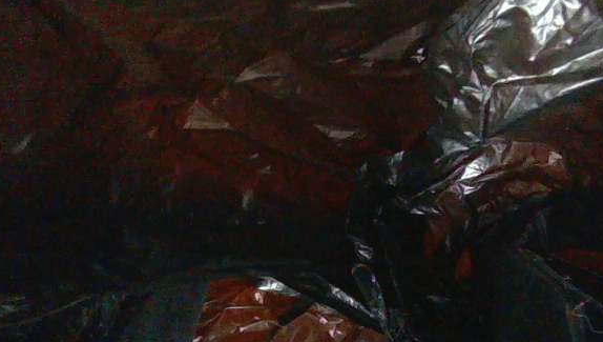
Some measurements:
**Question:** Pick the nearer of the surface at x=489, y=285 and the surface at x=125, y=338.
**Answer:** The surface at x=125, y=338.

**Question:** Find the distance between the surface at x=489, y=285 and the surface at x=510, y=308.
**Answer:** 0.6 inches.

**Question:** Distance of the surface at x=510, y=308 from the lens?
**Answer:** 4.2 inches.

